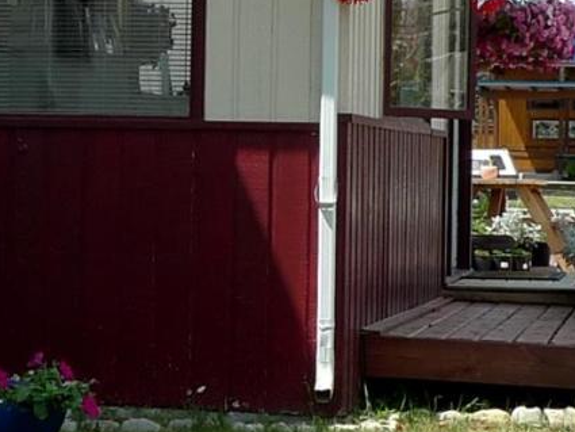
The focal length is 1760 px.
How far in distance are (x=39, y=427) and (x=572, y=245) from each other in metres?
4.12

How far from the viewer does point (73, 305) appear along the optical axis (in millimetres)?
8659

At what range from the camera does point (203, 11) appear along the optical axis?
8458 mm

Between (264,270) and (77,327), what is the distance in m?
0.99

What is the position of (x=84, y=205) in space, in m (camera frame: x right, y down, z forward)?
(-0.99, -0.05, 8.61)

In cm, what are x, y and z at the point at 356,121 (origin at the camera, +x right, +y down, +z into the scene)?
(34, -47, 873)

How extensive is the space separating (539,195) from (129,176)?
5840 mm

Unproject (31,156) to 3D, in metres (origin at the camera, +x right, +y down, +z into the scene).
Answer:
(-1.26, -0.29, 8.64)

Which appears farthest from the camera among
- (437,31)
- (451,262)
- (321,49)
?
(451,262)

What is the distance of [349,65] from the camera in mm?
8786

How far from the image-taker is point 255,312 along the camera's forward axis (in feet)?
27.9

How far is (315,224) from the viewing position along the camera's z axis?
837 cm

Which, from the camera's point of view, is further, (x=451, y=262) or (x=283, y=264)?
(x=451, y=262)

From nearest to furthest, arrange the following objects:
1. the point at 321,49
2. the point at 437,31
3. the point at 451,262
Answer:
the point at 321,49 → the point at 437,31 → the point at 451,262

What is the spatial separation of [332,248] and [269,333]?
545 millimetres

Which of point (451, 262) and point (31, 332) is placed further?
point (451, 262)

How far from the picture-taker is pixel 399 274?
402 inches

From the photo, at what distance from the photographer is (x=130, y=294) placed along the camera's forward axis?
861 centimetres

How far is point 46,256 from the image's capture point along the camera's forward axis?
8.66 metres

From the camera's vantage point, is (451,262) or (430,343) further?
(451,262)

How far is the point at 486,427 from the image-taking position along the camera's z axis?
8.43 m

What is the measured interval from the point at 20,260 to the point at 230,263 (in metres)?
1.06

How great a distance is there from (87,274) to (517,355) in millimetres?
2148
